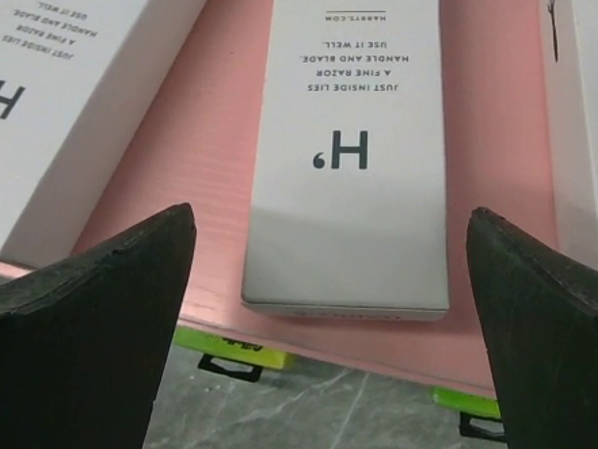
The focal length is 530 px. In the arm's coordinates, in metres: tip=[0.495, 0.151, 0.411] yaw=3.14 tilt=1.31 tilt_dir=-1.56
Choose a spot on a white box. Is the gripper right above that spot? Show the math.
White box: pixel (14, 141)
Going straight down, the gripper lands at: (326, 220)
Offset right in the picture ~ -0.098 m
Offset up in the picture ~ 0.026 m
Picture right, in the arm's axes = (cos(yaw), sin(yaw)) = (cos(3.14), sin(3.14)) = (-1.000, 0.002)
Picture up, in the arm's axes = (-sin(yaw), cos(yaw)) = (-0.002, -1.000)
Move = offset right * picture right + offset up * picture up = -0.098 * (-1.000, 0.002) + 0.026 * (-0.002, -1.000) = (0.098, -0.026) m
New position = tip + move = (0.495, 0.151) + (0.098, -0.026) = (0.593, 0.125) m
Distance to move = sqrt(0.098**2 + (-0.026)**2) = 0.101 m
Lined up (within 0.02 m)? 0.101 >= 0.02, so no
